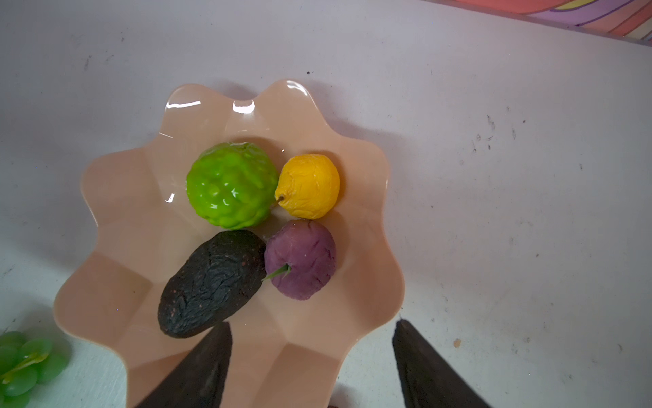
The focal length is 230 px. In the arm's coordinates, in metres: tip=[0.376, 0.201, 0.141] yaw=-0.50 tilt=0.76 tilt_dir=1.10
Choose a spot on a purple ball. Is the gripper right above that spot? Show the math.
Purple ball: pixel (302, 245)
Where the gripper would land: (315, 304)
Gap right in the picture: about -0.009 m
Gap up in the picture: about 0.041 m
Picture right, in the arm's axes = (cos(yaw), sin(yaw)) = (cos(-0.50), sin(-0.50)) = (0.878, -0.479)
Picture up, in the arm's axes = (-sin(yaw), cos(yaw)) = (0.479, 0.878)
Move = gap right * picture right + gap up * picture up = -0.009 * (0.878, -0.479) + 0.041 * (0.479, 0.878) = (0.012, 0.040) m
Target = tip + move = (0.376, 0.201) + (0.012, 0.040) = (0.388, 0.241) m
Length of the move = sqrt(0.012^2 + 0.040^2) = 0.042 m
Lined up (within 0.02 m)? 0.042 >= 0.02, so no
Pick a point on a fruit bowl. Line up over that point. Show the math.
Fruit bowl: pixel (295, 339)
Where the gripper would land: (315, 304)
Gap right in the picture: about -0.016 m
Gap up in the picture: about -0.025 m
Picture right, in the arm's axes = (cos(yaw), sin(yaw)) = (cos(-0.50), sin(-0.50)) = (0.878, -0.479)
Picture up, in the arm's axes = (-sin(yaw), cos(yaw)) = (0.479, 0.878)
Move = gap right * picture right + gap up * picture up = -0.016 * (0.878, -0.479) + (-0.025) * (0.479, 0.878) = (-0.026, -0.014) m
Target = tip + move = (0.376, 0.201) + (-0.026, -0.014) = (0.350, 0.187) m
Length of the move = sqrt((-0.026)^2 + (-0.014)^2) = 0.030 m
Already lined up (within 0.02 m)? 0.030 >= 0.02, so no
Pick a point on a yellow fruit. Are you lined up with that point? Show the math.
Yellow fruit: pixel (306, 193)
Where the gripper would land: (315, 304)
Gap right in the picture: about -0.005 m
Gap up in the picture: about 0.077 m
Picture right, in the arm's axes = (cos(yaw), sin(yaw)) = (cos(-0.50), sin(-0.50)) = (0.878, -0.479)
Picture up, in the arm's axes = (-sin(yaw), cos(yaw)) = (0.479, 0.878)
Move = gap right * picture right + gap up * picture up = -0.005 * (0.878, -0.479) + 0.077 * (0.479, 0.878) = (0.032, 0.070) m
Target = tip + move = (0.376, 0.201) + (0.032, 0.070) = (0.408, 0.271) m
Length of the move = sqrt(0.032^2 + 0.070^2) = 0.077 m
Lined up (within 0.02 m)? 0.077 >= 0.02, so no
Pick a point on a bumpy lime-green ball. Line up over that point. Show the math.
Bumpy lime-green ball: pixel (232, 180)
Where the gripper would land: (315, 304)
Gap right in the picture: about -0.060 m
Gap up in the picture: about 0.083 m
Picture right, in the arm's axes = (cos(yaw), sin(yaw)) = (cos(-0.50), sin(-0.50)) = (0.878, -0.479)
Picture up, in the arm's axes = (-sin(yaw), cos(yaw)) = (0.479, 0.878)
Move = gap right * picture right + gap up * picture up = -0.060 * (0.878, -0.479) + 0.083 * (0.479, 0.878) = (-0.013, 0.102) m
Target = tip + move = (0.376, 0.201) + (-0.013, 0.102) = (0.363, 0.303) m
Length of the move = sqrt((-0.013)^2 + 0.102^2) = 0.103 m
Already lined up (within 0.02 m)? 0.103 >= 0.02, so no
